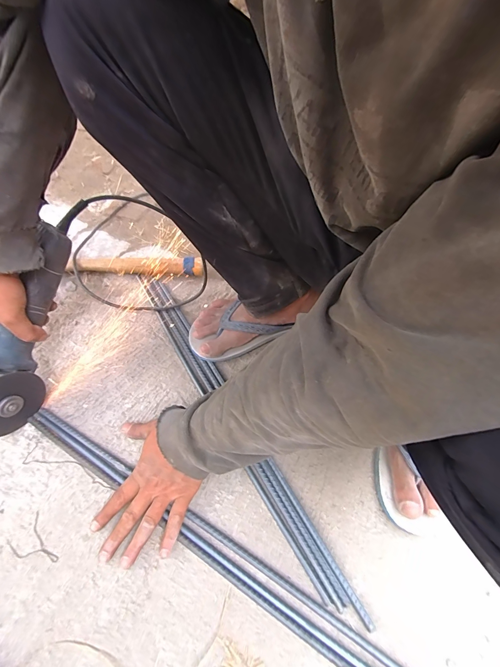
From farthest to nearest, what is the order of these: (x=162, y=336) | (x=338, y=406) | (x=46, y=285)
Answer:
1. (x=162, y=336)
2. (x=46, y=285)
3. (x=338, y=406)

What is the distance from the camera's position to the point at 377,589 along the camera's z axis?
35.4cm

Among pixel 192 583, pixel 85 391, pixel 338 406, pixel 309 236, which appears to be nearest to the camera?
pixel 338 406

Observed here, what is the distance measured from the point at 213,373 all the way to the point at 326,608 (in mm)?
326

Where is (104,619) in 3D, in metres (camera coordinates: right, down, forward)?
(-0.162, 0.318, 0.330)

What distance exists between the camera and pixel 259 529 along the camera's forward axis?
379 millimetres

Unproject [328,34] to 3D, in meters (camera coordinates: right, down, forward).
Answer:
(0.038, -0.146, 0.144)

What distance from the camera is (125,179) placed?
0.77 m

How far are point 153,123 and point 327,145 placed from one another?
0.501ft

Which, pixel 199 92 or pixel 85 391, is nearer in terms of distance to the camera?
pixel 199 92

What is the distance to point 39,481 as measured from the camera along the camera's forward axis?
1.323 feet

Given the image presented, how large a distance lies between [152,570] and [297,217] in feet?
1.44

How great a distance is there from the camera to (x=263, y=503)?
1.293 ft

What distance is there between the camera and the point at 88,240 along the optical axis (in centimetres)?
64.8

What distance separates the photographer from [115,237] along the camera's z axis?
67.5 centimetres

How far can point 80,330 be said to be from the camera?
1.758 ft

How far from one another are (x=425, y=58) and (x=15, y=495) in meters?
0.57

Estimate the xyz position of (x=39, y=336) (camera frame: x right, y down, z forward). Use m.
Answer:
(-0.293, 0.005, 0.410)

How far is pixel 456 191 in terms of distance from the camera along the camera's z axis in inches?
4.36

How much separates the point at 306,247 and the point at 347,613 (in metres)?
0.41

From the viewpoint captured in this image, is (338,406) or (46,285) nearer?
(338,406)

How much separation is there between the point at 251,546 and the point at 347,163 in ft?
1.37

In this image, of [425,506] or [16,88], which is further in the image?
[425,506]
